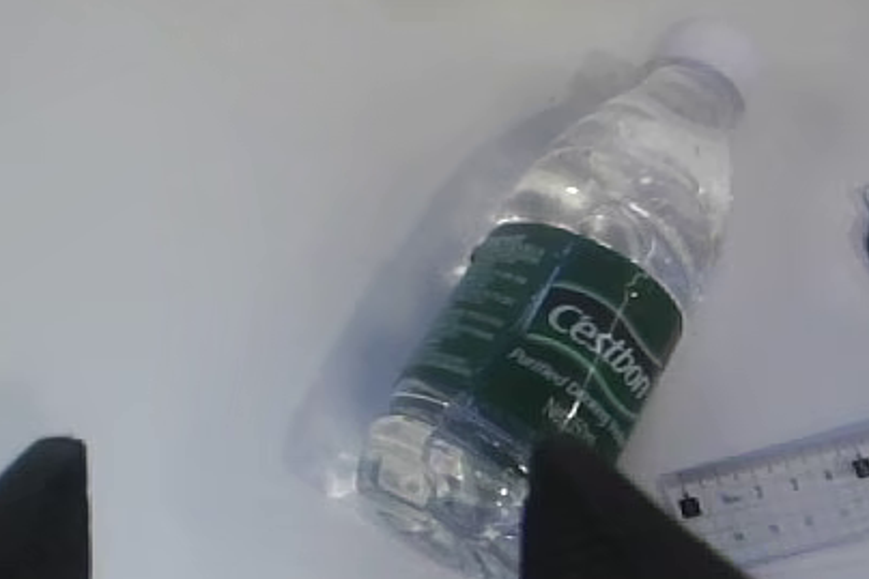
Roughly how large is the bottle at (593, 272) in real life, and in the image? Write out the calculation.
True size ≈ 18.0 cm
Endpoints: (428, 552), (735, 33)
Size in pixels = √((735 - 428)² + (552 - 33)²) = 603 px
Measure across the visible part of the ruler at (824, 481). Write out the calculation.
True size ≈ 3.0 cm
Endpoints: (814, 438), (840, 544)
Size in pixels = √((840 - 814)² + (544 - 438)²) = 109 px
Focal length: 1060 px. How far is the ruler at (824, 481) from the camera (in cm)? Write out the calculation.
Distance = focal length · true size / size in pixels = 1060 · 3.0 / 109 = 29.2 cm
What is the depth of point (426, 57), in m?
0.374
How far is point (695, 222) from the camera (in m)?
0.297
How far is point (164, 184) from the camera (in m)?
0.357
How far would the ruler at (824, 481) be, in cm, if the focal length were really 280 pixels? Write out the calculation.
Distance = focal length · true size / size in pixels = 280 · 3.0 / 109 = 7.7 cm
